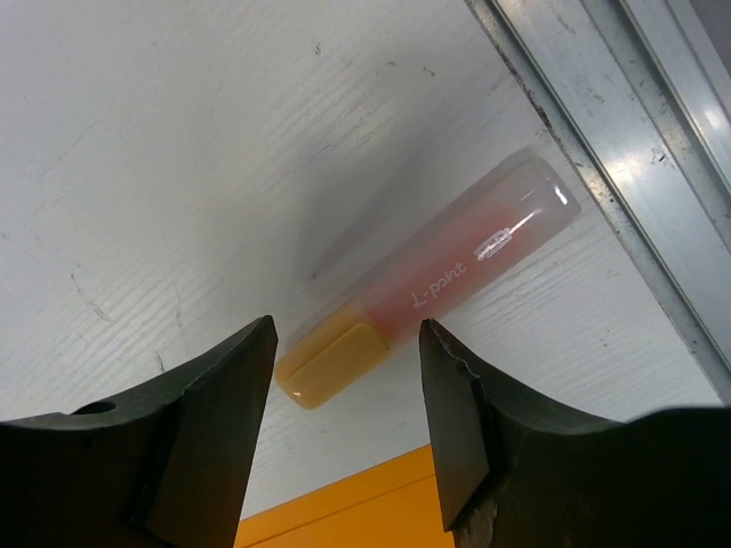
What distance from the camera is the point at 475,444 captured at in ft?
0.259

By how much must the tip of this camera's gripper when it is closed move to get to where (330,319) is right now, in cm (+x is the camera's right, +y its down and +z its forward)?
(-0.6, -0.3, 1.3)

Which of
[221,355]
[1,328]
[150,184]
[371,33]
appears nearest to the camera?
[221,355]

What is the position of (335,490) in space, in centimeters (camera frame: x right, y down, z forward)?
(-1.3, 9.2, 19.5)

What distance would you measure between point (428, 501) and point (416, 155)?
14.5cm

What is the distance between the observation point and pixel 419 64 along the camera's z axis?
132mm

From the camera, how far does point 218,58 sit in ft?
0.444

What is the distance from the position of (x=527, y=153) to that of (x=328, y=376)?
99 millimetres

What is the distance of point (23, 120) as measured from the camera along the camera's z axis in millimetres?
147

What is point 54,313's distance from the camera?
0.571ft

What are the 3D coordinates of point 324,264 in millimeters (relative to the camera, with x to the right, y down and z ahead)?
(-14, -6, 157)

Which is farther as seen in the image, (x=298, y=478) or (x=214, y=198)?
(x=298, y=478)

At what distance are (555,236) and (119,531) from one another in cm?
13.9

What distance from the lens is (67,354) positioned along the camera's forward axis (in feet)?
0.593

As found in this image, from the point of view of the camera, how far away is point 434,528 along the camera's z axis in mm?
197

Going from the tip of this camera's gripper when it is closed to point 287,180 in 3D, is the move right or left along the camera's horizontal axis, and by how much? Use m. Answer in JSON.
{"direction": "left", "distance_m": 0.020}

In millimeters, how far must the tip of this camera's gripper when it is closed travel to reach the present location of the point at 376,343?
11

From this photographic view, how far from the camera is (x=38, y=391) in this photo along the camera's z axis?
0.189m

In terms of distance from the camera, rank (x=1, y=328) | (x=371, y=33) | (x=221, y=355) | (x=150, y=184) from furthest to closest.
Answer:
1. (x=1, y=328)
2. (x=150, y=184)
3. (x=371, y=33)
4. (x=221, y=355)

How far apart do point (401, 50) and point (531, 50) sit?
0.130 ft

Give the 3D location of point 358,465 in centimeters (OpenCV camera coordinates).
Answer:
(-0.3, 7.9, 19.0)

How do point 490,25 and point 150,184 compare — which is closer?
point 490,25

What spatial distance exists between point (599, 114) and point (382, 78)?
0.228ft

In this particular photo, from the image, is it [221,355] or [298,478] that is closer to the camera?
[221,355]

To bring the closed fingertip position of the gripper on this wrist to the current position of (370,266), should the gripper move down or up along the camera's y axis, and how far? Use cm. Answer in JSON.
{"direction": "up", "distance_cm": 2.1}

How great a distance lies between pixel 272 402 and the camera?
18.1 cm

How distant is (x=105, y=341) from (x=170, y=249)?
0.170 feet
